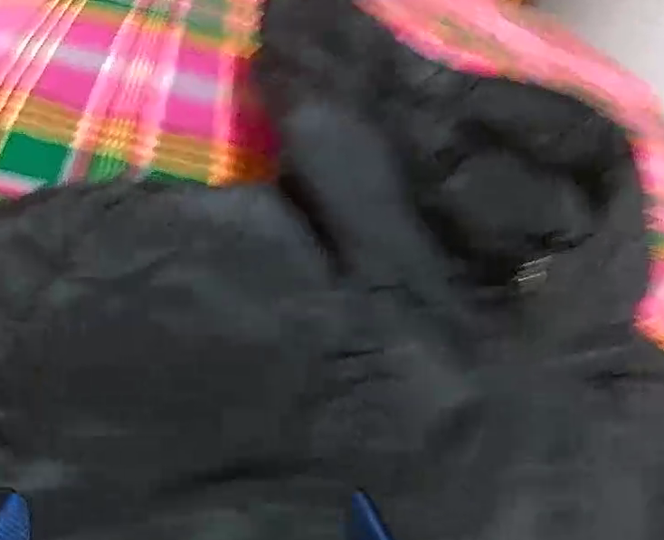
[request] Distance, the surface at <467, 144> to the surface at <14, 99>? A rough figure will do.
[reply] 0.24 metres
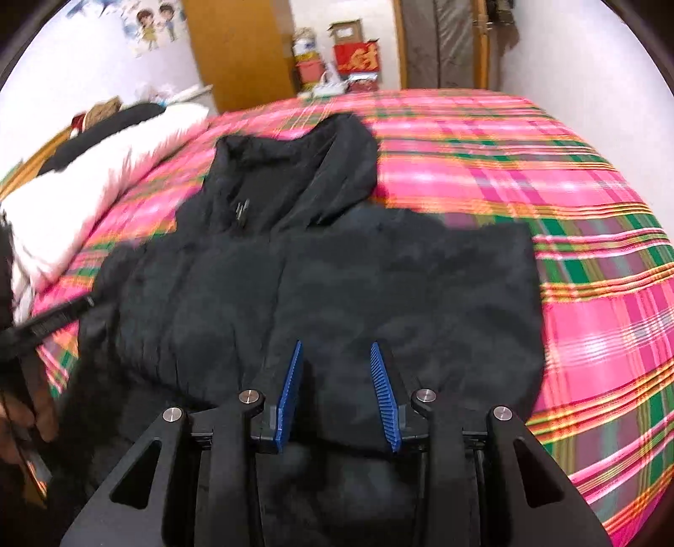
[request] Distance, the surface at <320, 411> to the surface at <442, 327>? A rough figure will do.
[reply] 0.08 metres
